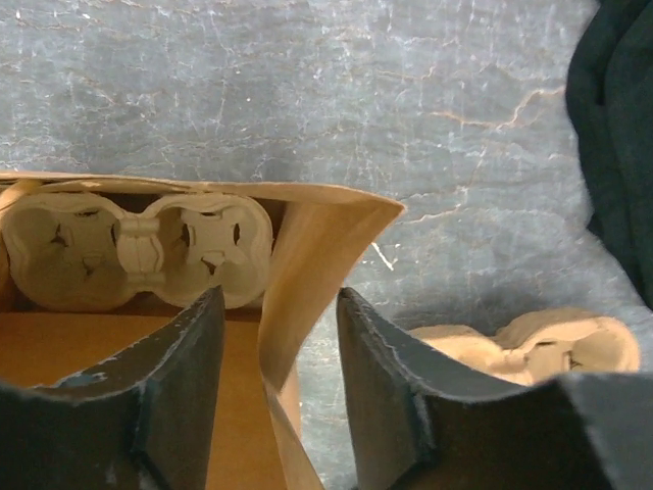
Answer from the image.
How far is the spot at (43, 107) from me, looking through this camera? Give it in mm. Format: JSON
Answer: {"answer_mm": 373}
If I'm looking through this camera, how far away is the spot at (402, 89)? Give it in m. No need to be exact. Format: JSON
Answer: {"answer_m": 0.42}
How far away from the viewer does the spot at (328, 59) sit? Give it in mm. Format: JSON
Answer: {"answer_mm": 404}
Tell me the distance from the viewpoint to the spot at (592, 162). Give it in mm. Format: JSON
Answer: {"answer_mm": 436}
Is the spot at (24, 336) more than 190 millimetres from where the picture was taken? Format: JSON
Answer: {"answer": true}
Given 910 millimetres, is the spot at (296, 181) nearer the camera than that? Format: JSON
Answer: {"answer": true}
